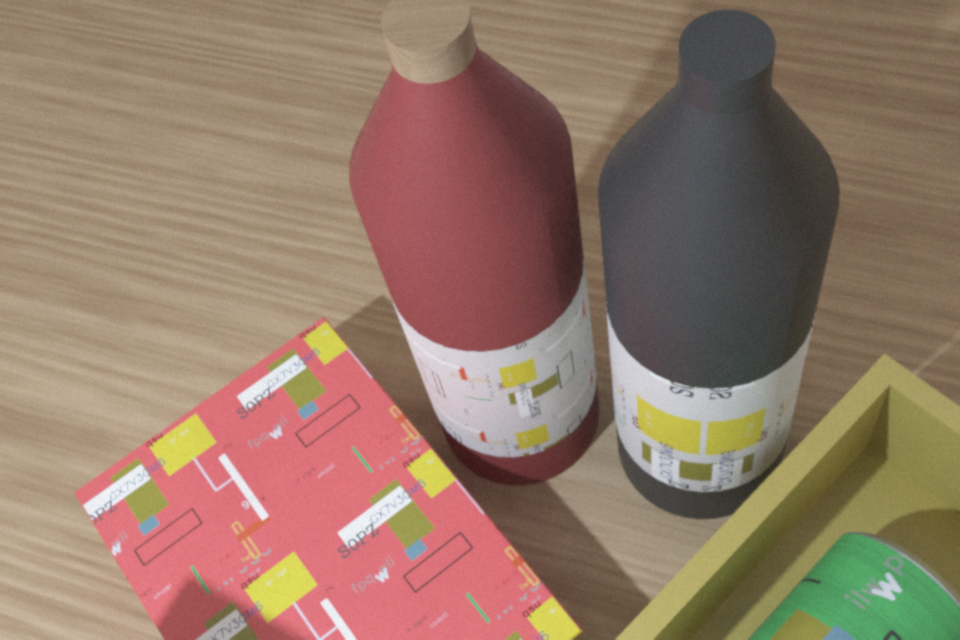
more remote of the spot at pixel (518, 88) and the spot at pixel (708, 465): the spot at pixel (708, 465)
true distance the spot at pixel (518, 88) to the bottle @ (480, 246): 6 cm
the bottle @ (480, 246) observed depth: 45 cm
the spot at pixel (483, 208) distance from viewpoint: 44 cm
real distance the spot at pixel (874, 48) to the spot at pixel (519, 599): 43 cm
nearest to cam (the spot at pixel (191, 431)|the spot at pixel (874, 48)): the spot at pixel (191, 431)
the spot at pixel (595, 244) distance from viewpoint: 72 cm
